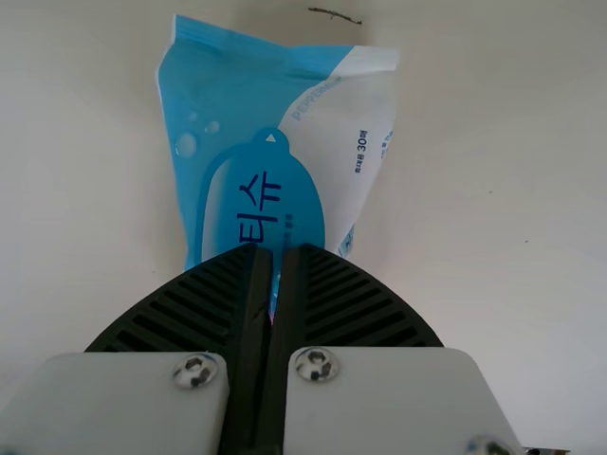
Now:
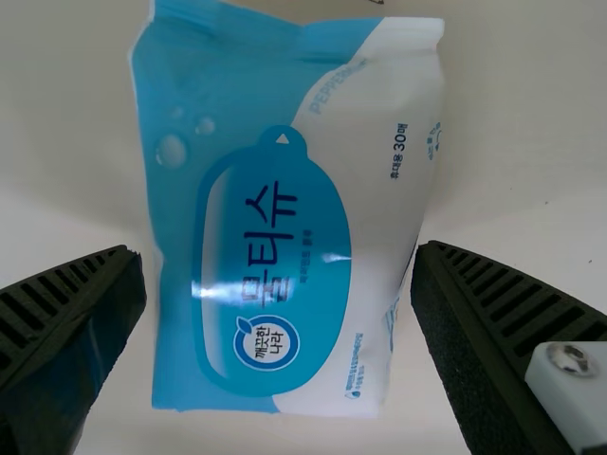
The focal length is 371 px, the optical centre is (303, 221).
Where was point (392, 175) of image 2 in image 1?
[356, 170]
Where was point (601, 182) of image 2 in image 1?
[540, 178]
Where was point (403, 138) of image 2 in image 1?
[364, 142]
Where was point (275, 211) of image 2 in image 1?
[263, 197]
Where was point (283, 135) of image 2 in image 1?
[271, 135]
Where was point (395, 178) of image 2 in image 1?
[358, 173]
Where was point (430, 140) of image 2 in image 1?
[384, 145]
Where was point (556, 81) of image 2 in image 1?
[503, 93]
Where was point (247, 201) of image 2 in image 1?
[240, 187]
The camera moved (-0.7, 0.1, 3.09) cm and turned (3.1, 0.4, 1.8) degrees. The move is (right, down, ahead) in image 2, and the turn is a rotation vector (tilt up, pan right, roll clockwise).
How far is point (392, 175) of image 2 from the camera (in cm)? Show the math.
Match in image 1: (356, 170)
Lens distortion: small
Corrected for the turn = (356, 170) rotated by (-3.1, -0.4, -1.8) degrees = (352, 189)
Disparity in x = 352 - 392 = -40 px
Pixels from centre = 352 - 303 = 49 px
Depth = (focal length * move right - pixels from centre * move ahead) / disparity = (371 * (-0.7) - 49 * 3.09) / (-40) = (-259.7 - 151.41) / (-40) = -411.11 / (-40) = 10.3 cm
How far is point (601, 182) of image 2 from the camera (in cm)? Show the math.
Match in image 1: (540, 178)
Lens distortion: small
Corrected for the turn = (540, 178) rotated by (-3.1, -0.4, -1.8) degrees = (534, 191)
Disparity in x = 534 - 601 = -67 px
Pixels from centre = 534 - 303 = 231 px
Depth = (focal length * move right - pixels from centre * move ahead) / disparity = (371 * (-0.7) - 231 * 3.09) / (-67) = (-259.7 - 713.79) / (-67) = -973.49 / (-67) = 14.5 cm
